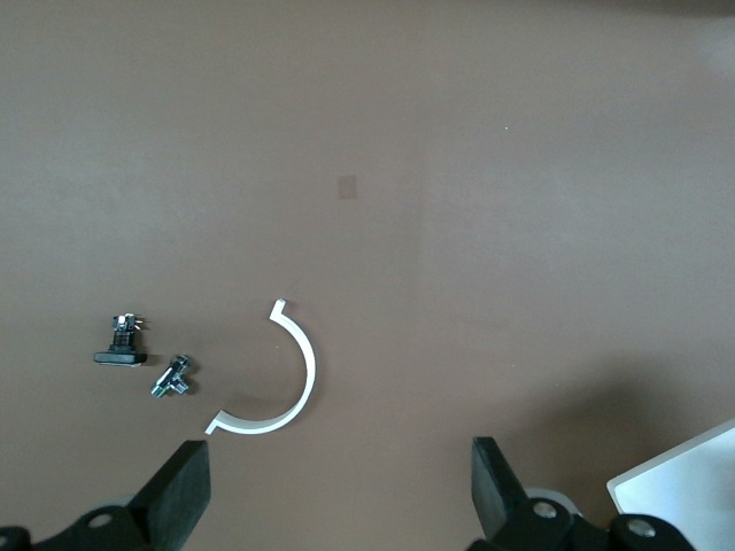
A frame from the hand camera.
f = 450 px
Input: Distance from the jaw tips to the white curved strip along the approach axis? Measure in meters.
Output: 0.390 m
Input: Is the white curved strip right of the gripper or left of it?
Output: left
